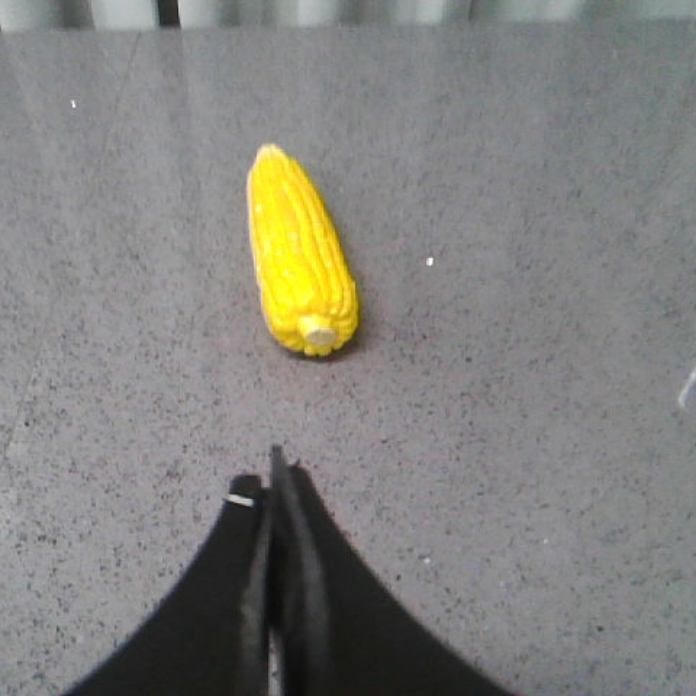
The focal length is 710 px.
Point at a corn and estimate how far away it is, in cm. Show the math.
Pixel: (309, 297)
Edge pixels: (254, 256), (338, 242)
Apparent span = √((338 − 254)² + (256 − 242)²) = 85 px
Physical span ≈ 4.7 cm
Depth = focal length × physical span ÷ apparent span = 710 × 4.7 ÷ 85 = 39.3 cm
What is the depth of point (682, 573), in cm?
30.2
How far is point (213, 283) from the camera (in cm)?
43.0
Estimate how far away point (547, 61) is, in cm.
60.2
